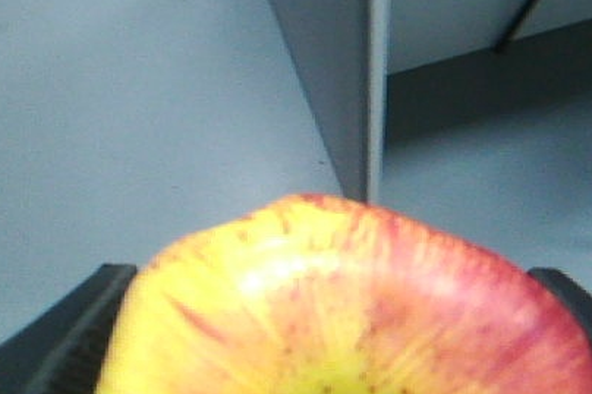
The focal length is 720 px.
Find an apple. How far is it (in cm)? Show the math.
Position in the image: (321, 352)
Endpoints: (107, 353), (591, 353)
Span in the image = 591 - 107 = 484 px
Real span: about 6.6 cm
Distance from the camera = focal length * real span / span in the image = 720 * 6.6 / 484 = 9.8 cm
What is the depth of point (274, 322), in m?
0.096
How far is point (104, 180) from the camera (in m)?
1.350
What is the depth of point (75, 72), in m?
1.492
